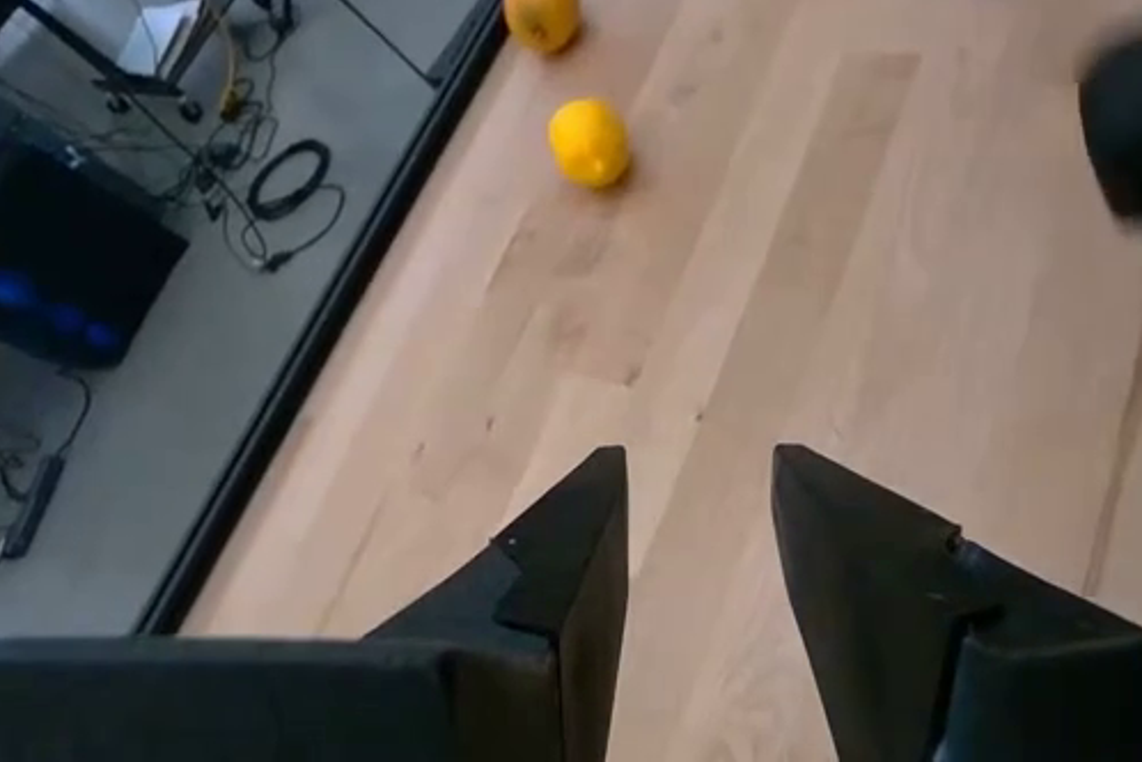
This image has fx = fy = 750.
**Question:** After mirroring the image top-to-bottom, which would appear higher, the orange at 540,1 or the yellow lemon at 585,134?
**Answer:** the yellow lemon

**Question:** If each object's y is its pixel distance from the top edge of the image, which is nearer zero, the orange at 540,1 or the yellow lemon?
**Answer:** the orange

